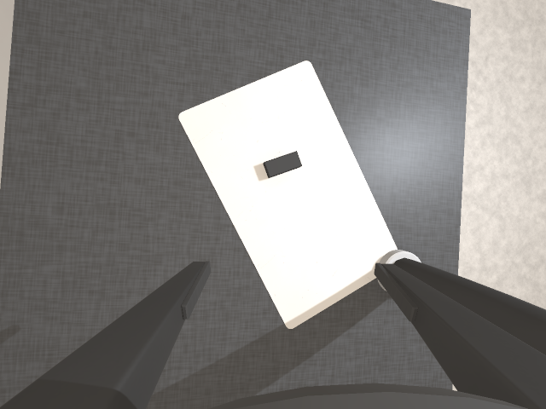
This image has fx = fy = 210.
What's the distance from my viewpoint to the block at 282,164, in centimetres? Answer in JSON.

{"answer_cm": 38.0}

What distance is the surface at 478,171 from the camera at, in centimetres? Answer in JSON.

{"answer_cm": 144.2}

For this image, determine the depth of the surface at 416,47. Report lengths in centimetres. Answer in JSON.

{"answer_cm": 44.3}

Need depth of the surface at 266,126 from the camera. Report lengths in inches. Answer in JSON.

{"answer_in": 15.5}

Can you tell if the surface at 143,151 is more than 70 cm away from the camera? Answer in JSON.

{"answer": false}

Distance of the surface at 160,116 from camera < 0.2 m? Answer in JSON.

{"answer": false}

